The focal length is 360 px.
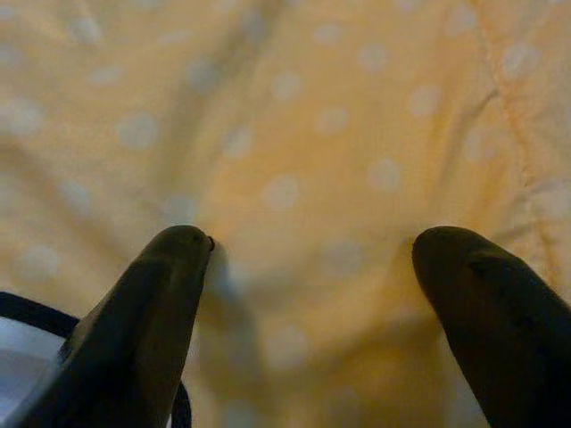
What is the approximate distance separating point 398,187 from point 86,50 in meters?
0.109

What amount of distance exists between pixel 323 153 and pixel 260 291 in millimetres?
45

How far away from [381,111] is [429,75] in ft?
0.063

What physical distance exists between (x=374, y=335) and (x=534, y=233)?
0.175 feet

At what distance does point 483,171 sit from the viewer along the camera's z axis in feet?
0.343

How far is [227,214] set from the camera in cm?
10.8

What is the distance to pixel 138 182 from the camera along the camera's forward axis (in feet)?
0.347

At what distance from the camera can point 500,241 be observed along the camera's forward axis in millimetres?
101

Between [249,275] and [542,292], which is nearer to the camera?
[542,292]

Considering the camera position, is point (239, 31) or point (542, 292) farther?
point (239, 31)

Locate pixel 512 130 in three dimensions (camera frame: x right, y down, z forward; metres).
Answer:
(0.067, -0.023, 0.105)

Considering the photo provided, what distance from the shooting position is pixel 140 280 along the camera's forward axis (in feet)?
0.224

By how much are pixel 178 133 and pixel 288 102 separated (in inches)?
1.40

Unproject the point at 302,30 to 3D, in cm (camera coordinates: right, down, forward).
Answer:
(0.6, -5.9, 11.8)

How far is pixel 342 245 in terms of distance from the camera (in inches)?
4.04

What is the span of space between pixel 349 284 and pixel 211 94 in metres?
0.071

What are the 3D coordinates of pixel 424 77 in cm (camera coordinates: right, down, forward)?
(4.3, -4.1, 11.1)

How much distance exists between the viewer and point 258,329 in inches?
3.98

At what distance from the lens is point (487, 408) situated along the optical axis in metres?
0.074

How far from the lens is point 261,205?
107 mm

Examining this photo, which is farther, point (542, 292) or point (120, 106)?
point (120, 106)
